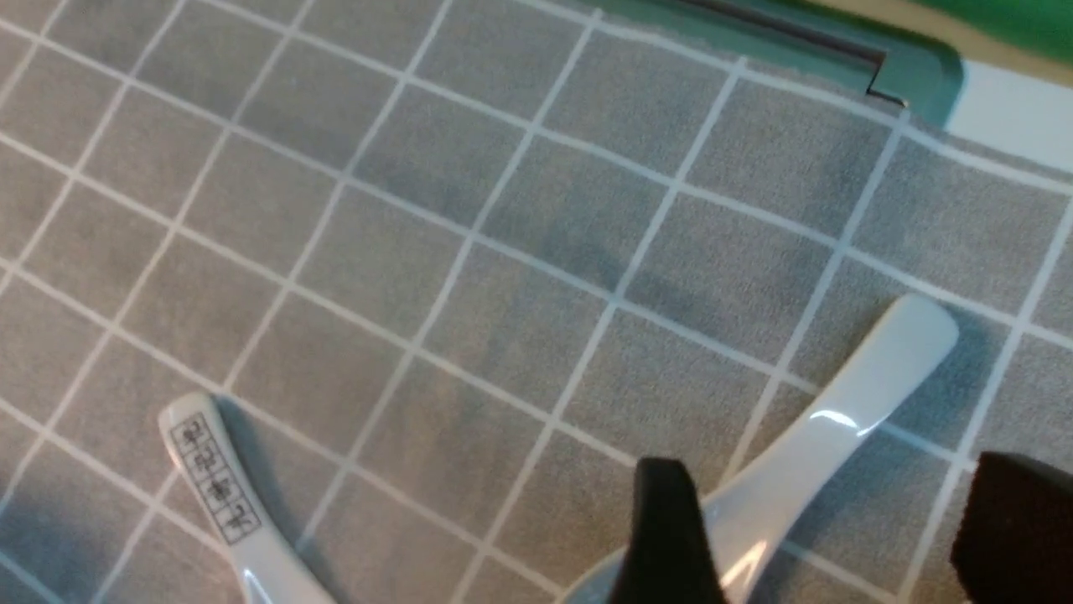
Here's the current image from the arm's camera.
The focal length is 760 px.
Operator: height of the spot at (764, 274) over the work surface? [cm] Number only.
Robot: 0.0
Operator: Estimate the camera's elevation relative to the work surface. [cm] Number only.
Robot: 20.2
